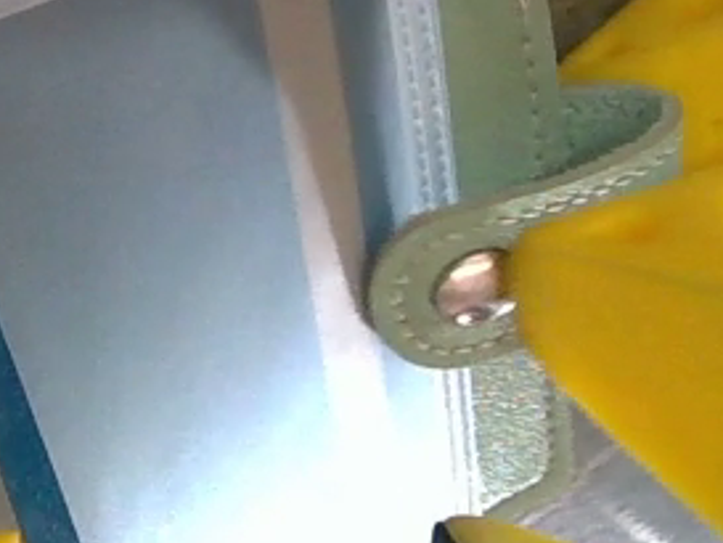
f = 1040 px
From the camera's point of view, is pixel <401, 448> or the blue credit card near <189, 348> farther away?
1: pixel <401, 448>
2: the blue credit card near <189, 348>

1

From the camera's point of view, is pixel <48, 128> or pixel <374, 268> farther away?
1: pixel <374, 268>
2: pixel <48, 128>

1

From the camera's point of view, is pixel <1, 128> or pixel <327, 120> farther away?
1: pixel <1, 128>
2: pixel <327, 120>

2

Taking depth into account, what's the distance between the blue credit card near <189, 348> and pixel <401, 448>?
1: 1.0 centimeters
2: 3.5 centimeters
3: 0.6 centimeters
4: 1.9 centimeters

2

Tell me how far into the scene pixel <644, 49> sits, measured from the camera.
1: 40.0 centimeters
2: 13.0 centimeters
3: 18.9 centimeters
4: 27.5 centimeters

2

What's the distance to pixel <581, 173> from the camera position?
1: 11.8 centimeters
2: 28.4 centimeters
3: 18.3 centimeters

1

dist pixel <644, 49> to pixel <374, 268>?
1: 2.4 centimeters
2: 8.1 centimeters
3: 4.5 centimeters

3

